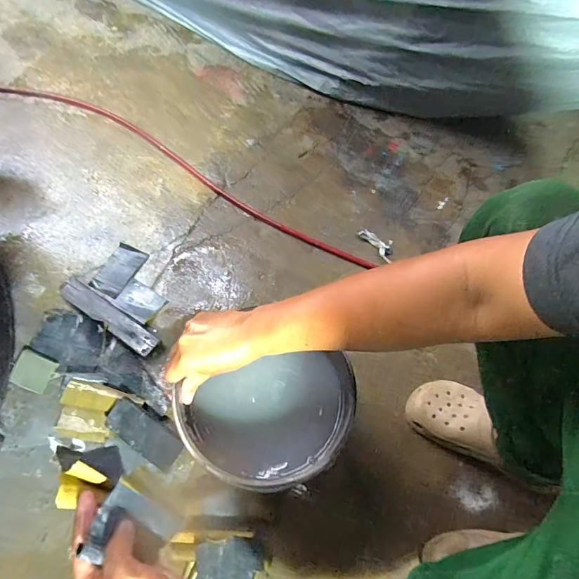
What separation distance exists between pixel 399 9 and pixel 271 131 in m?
0.389

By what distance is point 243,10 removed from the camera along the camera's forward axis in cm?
110.6

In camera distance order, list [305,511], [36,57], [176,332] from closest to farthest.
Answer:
[305,511] < [176,332] < [36,57]

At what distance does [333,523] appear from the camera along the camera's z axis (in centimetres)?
66.5

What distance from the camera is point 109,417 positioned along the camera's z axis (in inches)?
27.27

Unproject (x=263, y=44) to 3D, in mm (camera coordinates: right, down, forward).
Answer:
(-74, -707, 1145)

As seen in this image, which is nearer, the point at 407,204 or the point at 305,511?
the point at 305,511

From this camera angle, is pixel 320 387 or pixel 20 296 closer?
pixel 320 387

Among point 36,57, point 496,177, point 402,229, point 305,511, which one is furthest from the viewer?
point 36,57

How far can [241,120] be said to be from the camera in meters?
1.058

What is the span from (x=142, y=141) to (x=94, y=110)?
18.2 cm

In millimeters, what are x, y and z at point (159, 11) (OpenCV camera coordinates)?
(-421, -897, 1281)

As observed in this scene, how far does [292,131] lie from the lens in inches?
40.85

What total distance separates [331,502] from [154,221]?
26.66 inches

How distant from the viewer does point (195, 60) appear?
1.170m

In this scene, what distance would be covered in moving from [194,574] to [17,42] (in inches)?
57.65

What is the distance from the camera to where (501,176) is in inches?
41.00

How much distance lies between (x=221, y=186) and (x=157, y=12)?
2.496 ft

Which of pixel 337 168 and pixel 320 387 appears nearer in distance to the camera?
pixel 320 387

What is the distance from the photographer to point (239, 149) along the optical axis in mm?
1003

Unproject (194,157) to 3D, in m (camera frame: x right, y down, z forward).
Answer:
(-0.236, -0.329, 0.992)

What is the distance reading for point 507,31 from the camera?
0.810 meters

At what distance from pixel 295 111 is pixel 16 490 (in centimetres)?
103.3
